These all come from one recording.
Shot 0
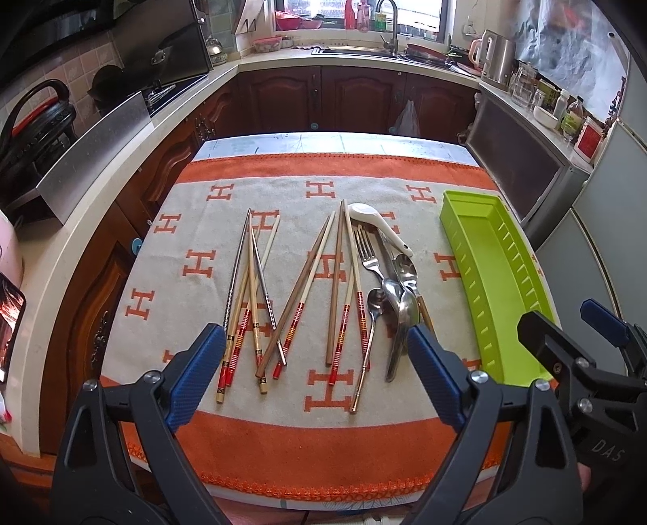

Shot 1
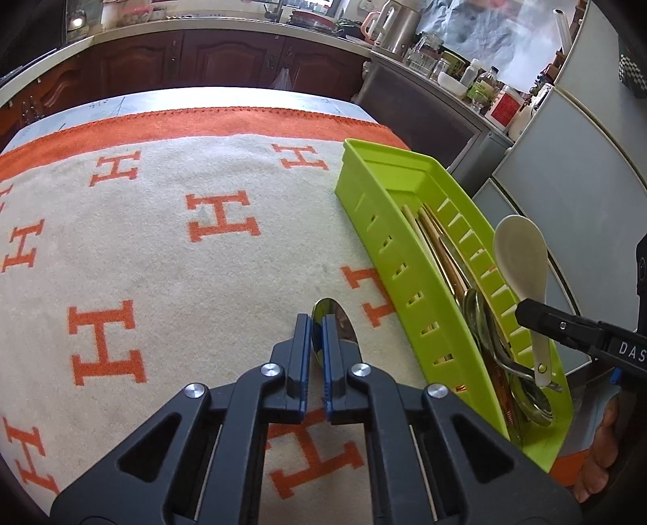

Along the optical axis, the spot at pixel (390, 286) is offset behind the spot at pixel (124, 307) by 0.06m.
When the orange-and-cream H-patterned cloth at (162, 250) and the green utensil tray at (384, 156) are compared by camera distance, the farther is the green utensil tray.
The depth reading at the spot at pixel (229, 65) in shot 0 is 0.79m.
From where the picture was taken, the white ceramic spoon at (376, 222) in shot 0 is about 0.34m away.
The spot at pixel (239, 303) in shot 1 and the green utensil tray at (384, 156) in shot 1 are 0.17m apart.
